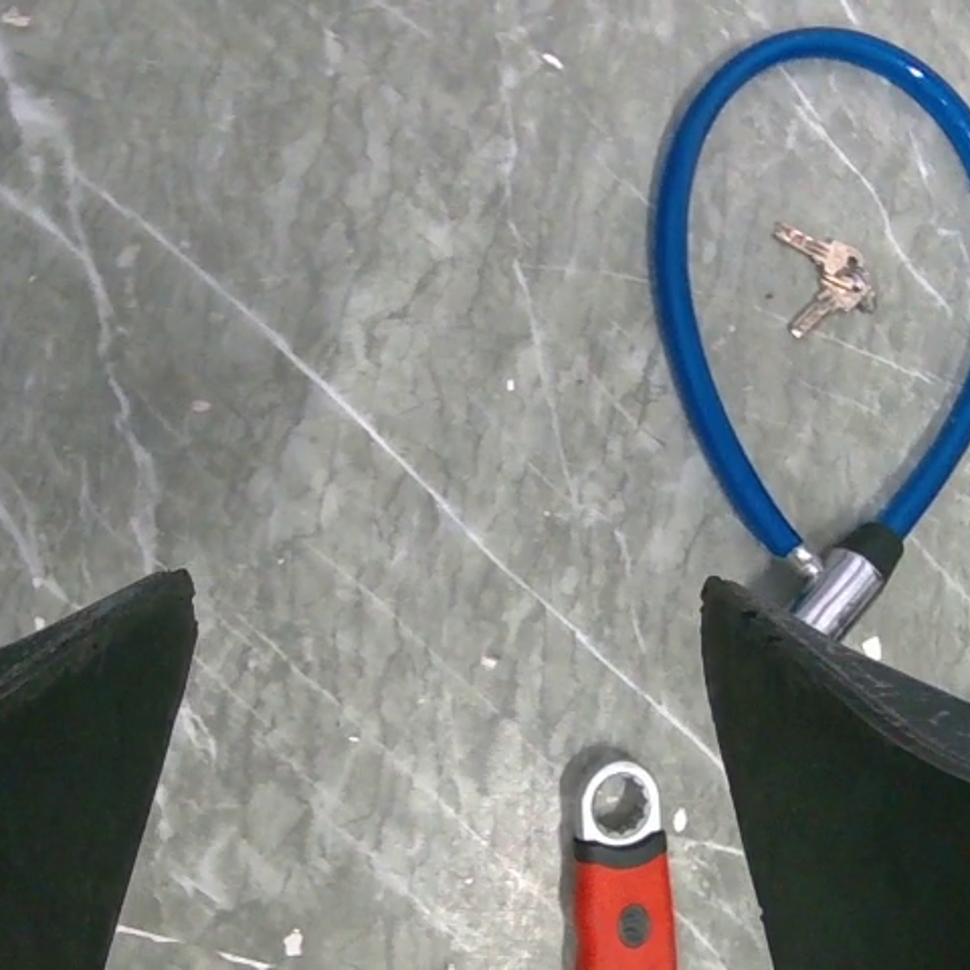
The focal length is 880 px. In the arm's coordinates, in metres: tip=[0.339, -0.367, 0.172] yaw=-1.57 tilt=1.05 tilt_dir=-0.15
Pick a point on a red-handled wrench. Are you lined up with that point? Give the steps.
Red-handled wrench: at (621, 849)
Where the gripper would land if lowered vertically: (348, 605)
Offset right in the picture ≈ 0.095 m
Offset up in the picture ≈ -0.083 m
Picture right, in the arm's axes = (cos(yaw), sin(yaw)) = (cos(-1.57), sin(-1.57)) = (0.001, -1.000)
Picture up, in the arm's axes = (-sin(yaw), cos(yaw)) = (1.000, 0.001)
Move = offset right * picture right + offset up * picture up = 0.095 * (0.001, -1.000) + (-0.083) * (1.000, 0.001) = (-0.083, -0.095) m
New position = tip + move = (0.339, -0.367) + (-0.083, -0.095) = (0.256, -0.462) m
Distance to move = sqrt((-0.083)^2 + (-0.095)^2) = 0.126 m
Lined up (within 0.02 m)? 0.126 >= 0.02, so no
